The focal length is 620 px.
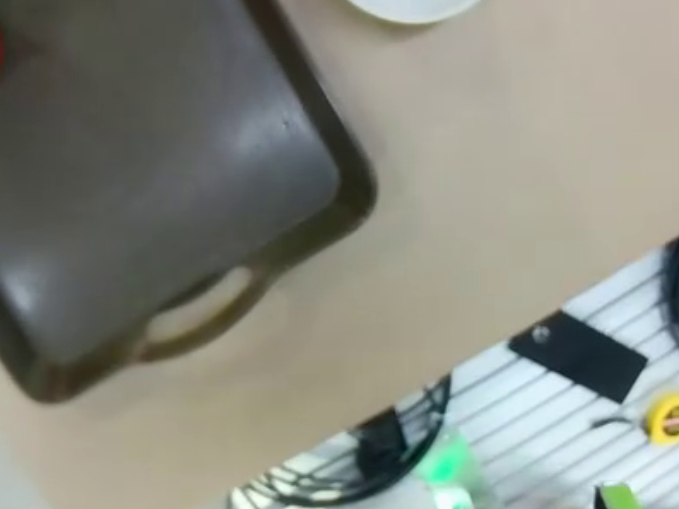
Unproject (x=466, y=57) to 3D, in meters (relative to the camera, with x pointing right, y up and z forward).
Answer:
(0.086, 0.138, 0.411)

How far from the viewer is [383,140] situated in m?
0.413

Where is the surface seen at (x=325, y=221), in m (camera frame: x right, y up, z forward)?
(-0.009, 0.022, 0.400)

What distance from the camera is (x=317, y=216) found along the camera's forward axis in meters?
0.401

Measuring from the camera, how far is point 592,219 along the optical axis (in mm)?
447

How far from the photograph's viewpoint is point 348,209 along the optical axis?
0.396 m

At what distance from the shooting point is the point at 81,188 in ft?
1.248

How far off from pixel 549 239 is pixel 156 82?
297 mm

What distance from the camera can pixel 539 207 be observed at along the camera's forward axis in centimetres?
43.8

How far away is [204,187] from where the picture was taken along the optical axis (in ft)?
1.270

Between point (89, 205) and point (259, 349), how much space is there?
0.497ft

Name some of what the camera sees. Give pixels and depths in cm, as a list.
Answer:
- tray (110, 134): 37.5 cm

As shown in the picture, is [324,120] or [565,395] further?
[565,395]

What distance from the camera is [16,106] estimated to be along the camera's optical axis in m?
0.364

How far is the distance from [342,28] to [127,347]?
25.8 centimetres

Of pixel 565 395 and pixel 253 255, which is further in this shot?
pixel 565 395

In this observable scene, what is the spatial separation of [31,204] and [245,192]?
145 mm
